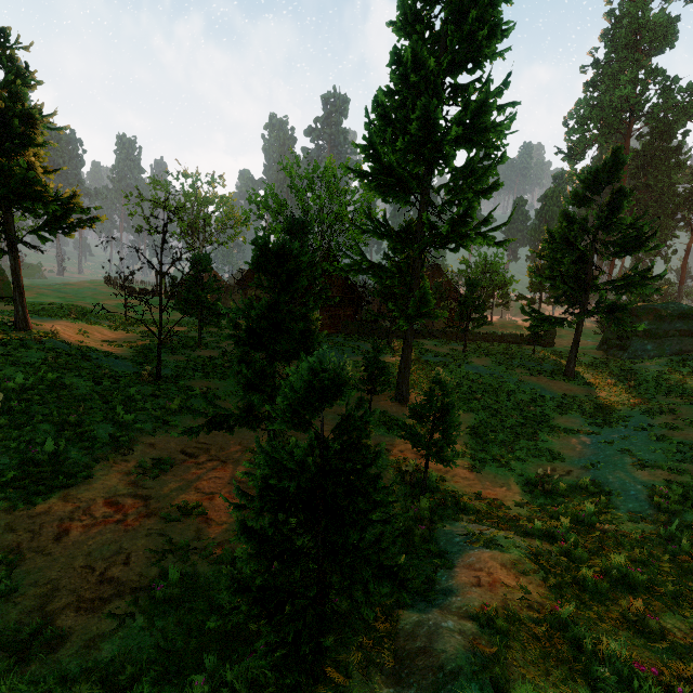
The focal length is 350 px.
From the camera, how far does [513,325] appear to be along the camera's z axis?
49.5 meters

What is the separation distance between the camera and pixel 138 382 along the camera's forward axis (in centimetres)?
1367

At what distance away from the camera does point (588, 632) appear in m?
4.45

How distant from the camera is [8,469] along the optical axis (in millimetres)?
7418

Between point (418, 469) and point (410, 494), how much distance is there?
2.00 metres

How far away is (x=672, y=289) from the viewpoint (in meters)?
58.3

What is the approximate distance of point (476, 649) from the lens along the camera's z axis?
13.1ft

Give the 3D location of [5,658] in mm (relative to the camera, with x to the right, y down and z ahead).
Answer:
(-3833, 3516, 3900)

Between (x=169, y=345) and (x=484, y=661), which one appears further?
(x=169, y=345)

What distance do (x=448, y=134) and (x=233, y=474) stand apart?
13491 mm

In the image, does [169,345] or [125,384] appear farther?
[169,345]

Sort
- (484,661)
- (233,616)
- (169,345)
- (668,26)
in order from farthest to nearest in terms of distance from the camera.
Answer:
1. (668,26)
2. (169,345)
3. (484,661)
4. (233,616)

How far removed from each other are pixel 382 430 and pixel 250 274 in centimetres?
3890

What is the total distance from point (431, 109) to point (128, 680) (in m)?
16.4

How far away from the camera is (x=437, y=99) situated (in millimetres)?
14258

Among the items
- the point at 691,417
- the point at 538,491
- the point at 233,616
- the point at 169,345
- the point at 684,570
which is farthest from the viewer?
the point at 169,345

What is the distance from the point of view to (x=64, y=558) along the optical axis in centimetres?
563

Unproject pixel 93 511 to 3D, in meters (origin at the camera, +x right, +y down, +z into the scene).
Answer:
(-5.04, 3.29, 6.91)

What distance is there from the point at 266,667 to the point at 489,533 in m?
5.68

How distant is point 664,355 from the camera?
2712 centimetres

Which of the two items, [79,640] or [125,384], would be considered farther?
[125,384]

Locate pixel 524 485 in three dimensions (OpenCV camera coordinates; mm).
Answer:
(5996, 4684, 11664)

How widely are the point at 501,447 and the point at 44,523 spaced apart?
14.8m
